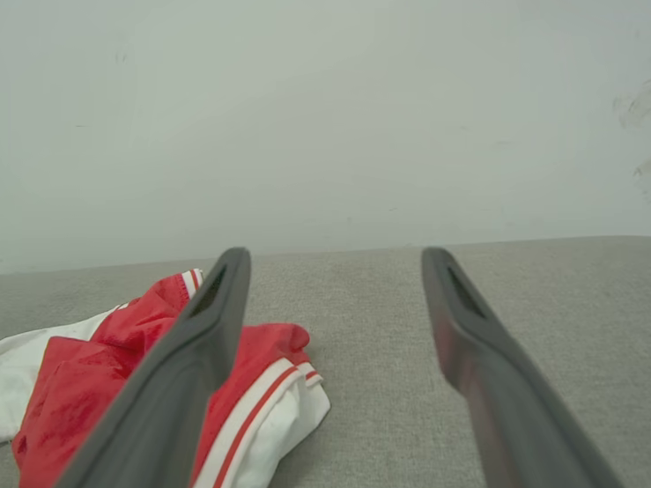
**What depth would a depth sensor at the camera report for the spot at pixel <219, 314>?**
87 millimetres

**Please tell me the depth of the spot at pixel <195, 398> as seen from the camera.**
76 millimetres

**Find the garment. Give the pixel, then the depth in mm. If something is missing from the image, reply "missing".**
<95, 381>, 240 millimetres

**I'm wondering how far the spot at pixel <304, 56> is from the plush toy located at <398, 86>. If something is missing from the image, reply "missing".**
missing

